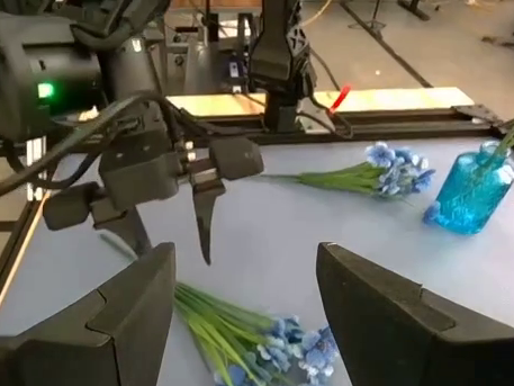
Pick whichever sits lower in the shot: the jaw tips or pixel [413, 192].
the jaw tips

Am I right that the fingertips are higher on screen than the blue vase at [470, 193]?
no

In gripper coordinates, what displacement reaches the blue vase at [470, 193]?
right by 27.8 cm, then down by 8.6 cm, then forward by 30.2 cm

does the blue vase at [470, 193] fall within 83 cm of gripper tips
yes

